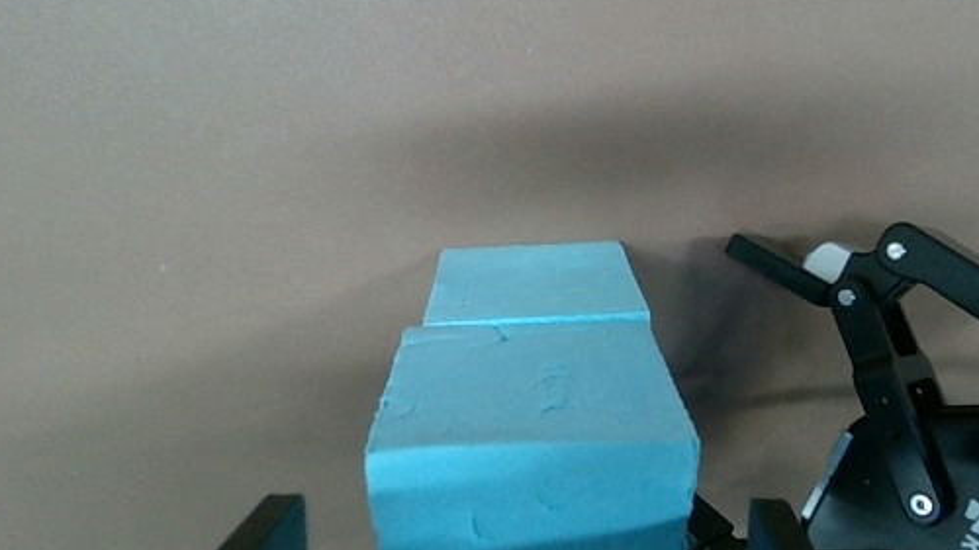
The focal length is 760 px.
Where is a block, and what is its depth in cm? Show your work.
Pixel: (535, 441)
Endpoints: (367, 467), (696, 467)
Size in the image = 696 − 367 = 329 px
True size ≈ 5.7 cm
Depth = focal length × true size ÷ size in the image = 760 × 5.7 ÷ 329 = 13.2 cm
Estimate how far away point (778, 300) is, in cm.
26.8
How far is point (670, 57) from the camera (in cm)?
24.0
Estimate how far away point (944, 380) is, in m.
0.286
